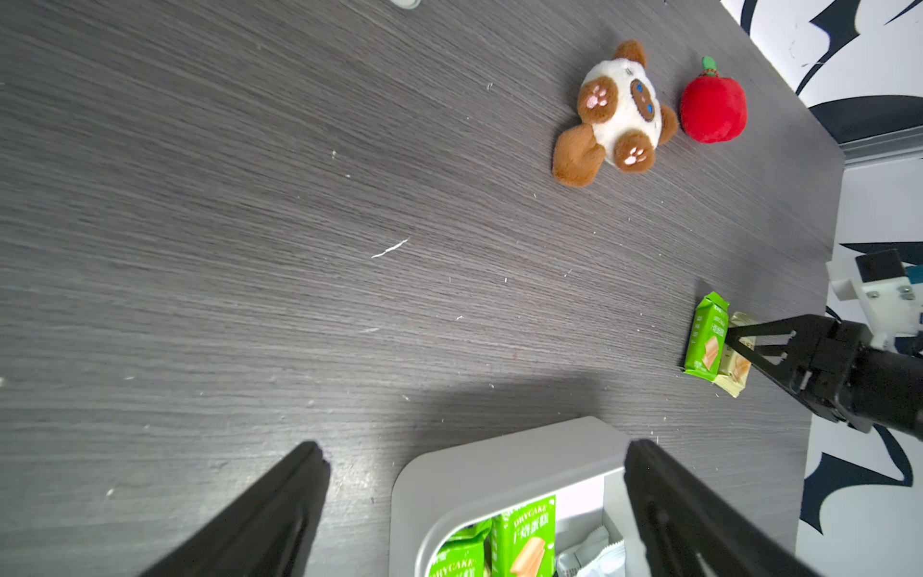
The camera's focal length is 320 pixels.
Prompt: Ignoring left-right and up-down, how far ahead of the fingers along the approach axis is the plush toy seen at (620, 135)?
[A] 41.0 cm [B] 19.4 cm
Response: B

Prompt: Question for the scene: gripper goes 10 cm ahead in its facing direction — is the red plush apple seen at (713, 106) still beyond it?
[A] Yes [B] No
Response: A

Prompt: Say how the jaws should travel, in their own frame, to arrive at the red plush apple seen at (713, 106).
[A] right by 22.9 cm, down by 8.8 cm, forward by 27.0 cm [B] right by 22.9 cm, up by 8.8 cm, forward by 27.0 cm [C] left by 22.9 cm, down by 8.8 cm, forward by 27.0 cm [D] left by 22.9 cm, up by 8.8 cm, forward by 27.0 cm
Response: B

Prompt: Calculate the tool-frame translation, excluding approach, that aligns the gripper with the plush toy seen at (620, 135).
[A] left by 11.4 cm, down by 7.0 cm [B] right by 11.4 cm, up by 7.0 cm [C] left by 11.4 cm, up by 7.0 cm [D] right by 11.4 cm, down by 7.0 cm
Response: B

